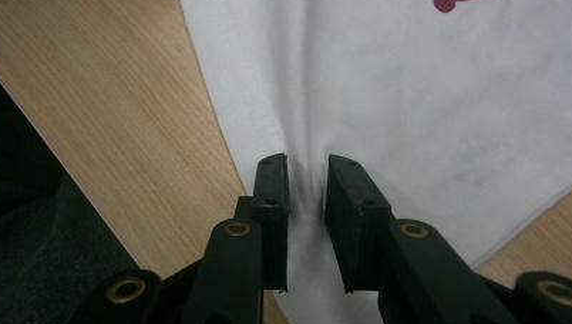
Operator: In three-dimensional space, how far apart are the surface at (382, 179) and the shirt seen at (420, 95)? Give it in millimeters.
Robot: about 43 mm
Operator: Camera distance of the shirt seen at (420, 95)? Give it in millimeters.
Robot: about 130 mm
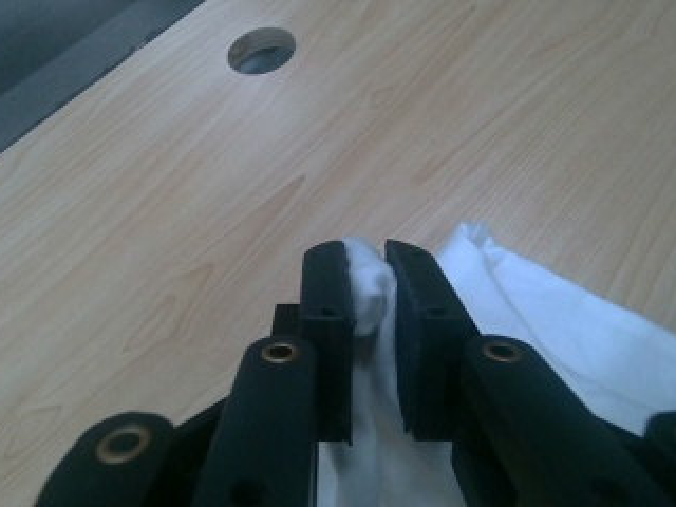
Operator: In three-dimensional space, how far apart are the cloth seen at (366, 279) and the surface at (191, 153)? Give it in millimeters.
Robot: about 217 mm
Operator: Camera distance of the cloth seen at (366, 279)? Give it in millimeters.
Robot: about 99 mm
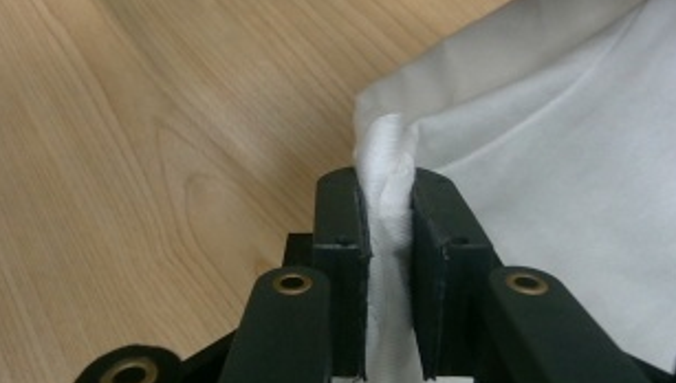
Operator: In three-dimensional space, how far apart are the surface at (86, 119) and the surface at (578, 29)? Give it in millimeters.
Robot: about 177 mm
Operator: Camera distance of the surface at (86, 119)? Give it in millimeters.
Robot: about 187 mm
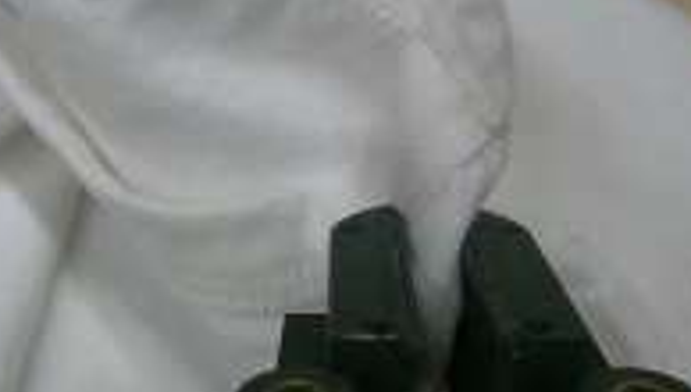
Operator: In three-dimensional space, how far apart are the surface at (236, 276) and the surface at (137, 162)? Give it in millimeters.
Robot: about 26 mm
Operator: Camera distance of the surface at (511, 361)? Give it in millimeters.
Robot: about 74 mm
